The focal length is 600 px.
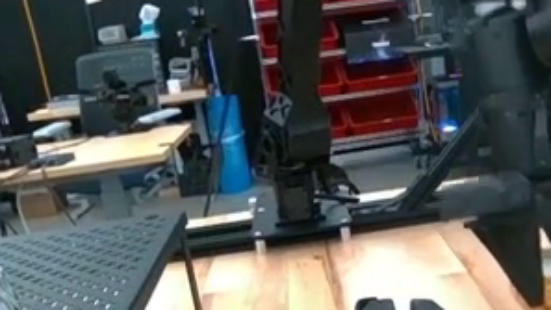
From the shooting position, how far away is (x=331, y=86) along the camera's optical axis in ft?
16.103

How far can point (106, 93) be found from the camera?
8.886ft

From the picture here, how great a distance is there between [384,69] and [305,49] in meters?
4.256

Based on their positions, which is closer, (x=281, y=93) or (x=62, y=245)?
(x=62, y=245)

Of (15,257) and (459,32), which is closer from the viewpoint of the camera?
(15,257)

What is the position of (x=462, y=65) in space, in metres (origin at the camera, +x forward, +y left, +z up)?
(0.444, -0.140, 0.066)

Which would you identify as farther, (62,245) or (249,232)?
(249,232)

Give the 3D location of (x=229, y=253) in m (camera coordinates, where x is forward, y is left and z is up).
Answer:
(0.761, 0.057, -0.125)

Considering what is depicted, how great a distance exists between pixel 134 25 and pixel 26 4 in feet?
2.282

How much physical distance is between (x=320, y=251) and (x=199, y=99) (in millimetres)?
3826

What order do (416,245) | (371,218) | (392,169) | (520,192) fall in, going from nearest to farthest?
(520,192) → (416,245) → (371,218) → (392,169)

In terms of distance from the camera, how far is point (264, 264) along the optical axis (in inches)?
27.64

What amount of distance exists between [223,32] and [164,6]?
0.446 metres

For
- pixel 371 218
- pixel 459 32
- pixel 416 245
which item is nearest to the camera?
pixel 459 32

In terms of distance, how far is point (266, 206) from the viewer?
2.839ft

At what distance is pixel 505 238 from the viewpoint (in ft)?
1.327

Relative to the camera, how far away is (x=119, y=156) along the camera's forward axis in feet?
7.053

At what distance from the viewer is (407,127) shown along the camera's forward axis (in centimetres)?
486.7

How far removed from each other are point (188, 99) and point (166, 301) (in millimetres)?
3771

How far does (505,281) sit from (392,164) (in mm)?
4030

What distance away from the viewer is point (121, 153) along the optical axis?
7.321ft

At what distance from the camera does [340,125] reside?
4.962 meters

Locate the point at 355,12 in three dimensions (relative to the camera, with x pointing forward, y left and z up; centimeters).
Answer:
(463.8, -61.5, 106.5)
